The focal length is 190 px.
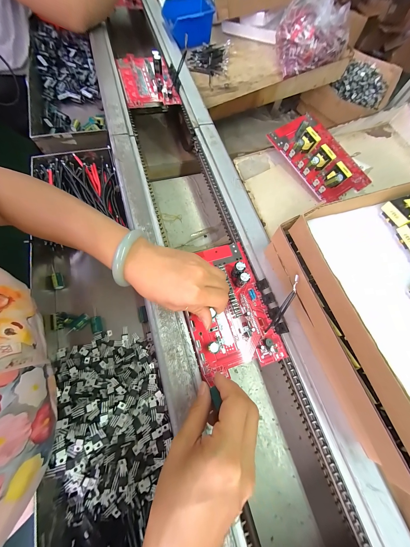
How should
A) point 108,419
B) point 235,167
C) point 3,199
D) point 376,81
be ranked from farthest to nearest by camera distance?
1. point 376,81
2. point 235,167
3. point 108,419
4. point 3,199

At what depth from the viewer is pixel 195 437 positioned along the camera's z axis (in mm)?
172

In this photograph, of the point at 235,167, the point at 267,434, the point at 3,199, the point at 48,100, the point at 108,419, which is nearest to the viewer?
the point at 3,199

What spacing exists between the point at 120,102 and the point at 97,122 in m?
0.083

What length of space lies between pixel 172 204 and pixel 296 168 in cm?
29.0

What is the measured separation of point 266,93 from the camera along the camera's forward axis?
49.4 centimetres

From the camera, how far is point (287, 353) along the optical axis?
281mm

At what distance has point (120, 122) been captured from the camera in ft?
1.325

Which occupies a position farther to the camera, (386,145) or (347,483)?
(386,145)

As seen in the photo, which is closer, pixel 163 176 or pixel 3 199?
pixel 3 199

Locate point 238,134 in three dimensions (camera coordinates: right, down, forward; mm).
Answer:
(105, -434, 583)

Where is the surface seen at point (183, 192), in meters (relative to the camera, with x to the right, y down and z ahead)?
(-0.058, -0.215, 0.499)

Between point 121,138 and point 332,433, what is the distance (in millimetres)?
619

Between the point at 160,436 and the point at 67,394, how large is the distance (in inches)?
5.46

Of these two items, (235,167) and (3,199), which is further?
(235,167)

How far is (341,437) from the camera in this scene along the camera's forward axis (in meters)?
0.244

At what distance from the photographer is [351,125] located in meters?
0.415

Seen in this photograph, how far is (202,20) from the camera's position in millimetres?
515

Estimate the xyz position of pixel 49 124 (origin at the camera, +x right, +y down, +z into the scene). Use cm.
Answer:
(-37.3, -35.8, 44.9)

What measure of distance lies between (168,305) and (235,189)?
10.93 inches

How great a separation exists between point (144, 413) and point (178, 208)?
0.423 metres

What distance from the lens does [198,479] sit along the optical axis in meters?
0.136

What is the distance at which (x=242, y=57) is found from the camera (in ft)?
1.758
